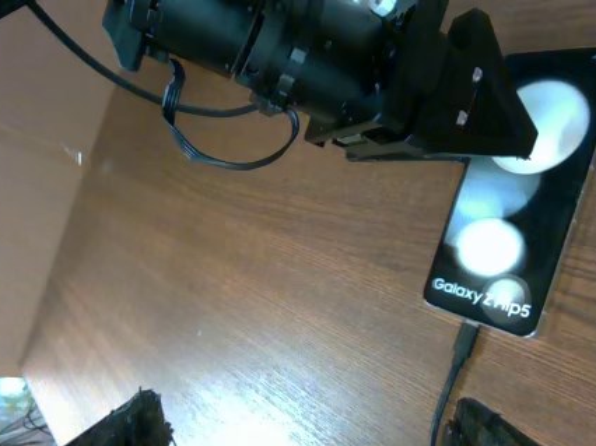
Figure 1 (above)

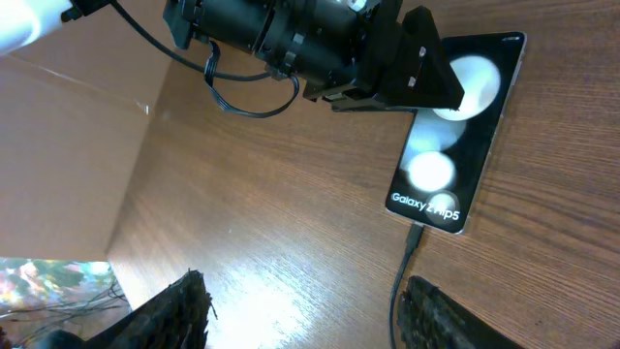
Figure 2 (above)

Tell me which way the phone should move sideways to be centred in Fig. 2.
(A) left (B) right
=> A
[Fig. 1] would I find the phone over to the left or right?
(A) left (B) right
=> B
